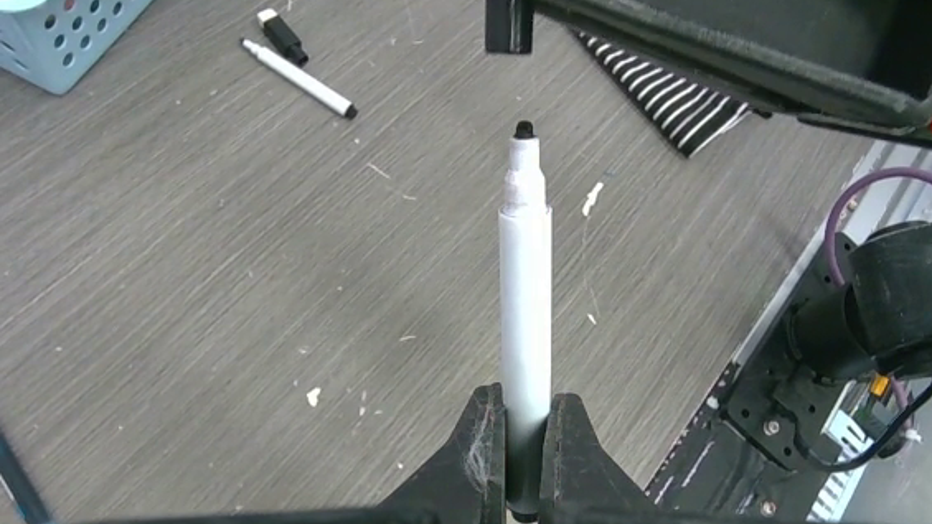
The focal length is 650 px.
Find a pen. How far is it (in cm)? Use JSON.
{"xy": [317, 89], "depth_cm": 41.5}
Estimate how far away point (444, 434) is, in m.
0.384
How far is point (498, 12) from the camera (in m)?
0.109
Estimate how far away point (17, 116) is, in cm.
36.1
